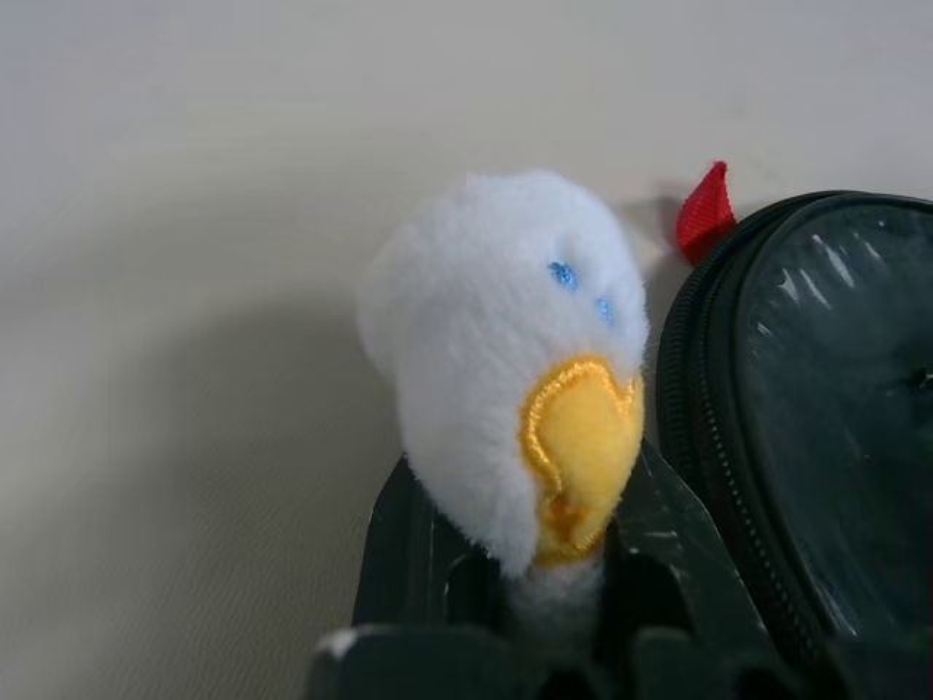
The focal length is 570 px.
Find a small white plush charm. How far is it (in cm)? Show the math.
Position in the image: (503, 321)
Endpoints: (455, 189), (600, 563)
Span in pixels = sqrt((600 - 455)^2 + (563 - 189)^2) = 401 px
Actual span ≈ 4.6 cm
Depth = focal length * actual span / span in pixels = 570 * 4.6 / 401 = 6.5 cm
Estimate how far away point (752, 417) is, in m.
0.103
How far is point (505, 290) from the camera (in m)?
0.062
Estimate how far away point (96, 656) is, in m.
0.078
